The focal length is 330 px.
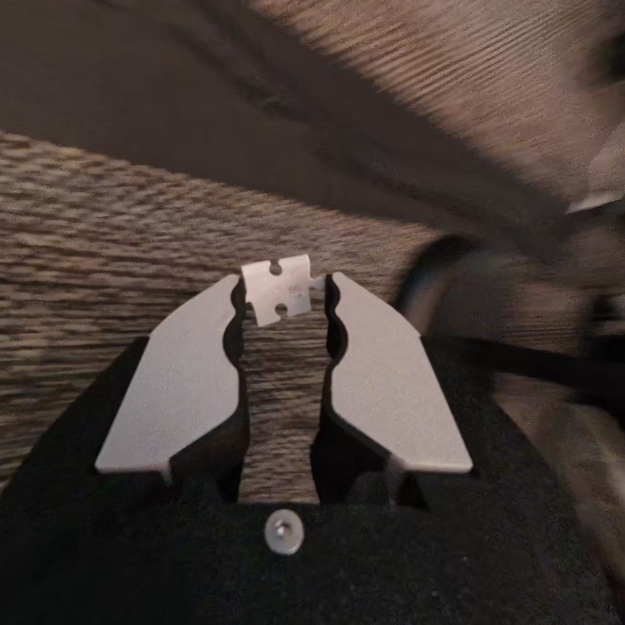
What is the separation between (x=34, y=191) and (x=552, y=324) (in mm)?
741

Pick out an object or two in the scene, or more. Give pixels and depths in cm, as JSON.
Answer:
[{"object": "carpet", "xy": [24, 293], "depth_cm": 14.5}]

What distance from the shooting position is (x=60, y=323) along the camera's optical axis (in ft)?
0.509

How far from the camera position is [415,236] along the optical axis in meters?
0.332

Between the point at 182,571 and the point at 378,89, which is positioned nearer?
the point at 182,571

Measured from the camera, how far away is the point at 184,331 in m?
0.092

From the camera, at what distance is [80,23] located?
0.470ft

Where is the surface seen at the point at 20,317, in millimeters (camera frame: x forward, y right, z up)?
(145, -138, -2)

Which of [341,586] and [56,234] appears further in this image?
[56,234]

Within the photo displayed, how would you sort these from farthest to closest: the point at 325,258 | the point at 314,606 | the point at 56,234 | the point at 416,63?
the point at 416,63, the point at 325,258, the point at 56,234, the point at 314,606

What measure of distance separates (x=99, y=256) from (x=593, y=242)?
861mm

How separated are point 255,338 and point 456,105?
316mm

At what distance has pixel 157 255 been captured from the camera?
0.181 metres

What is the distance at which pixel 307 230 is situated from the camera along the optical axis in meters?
0.246

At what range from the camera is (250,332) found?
227 mm

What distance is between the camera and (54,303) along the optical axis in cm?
15.3

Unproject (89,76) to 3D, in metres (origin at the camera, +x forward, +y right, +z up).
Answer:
(0.148, -0.109, 0.116)

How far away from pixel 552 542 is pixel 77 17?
0.245 metres
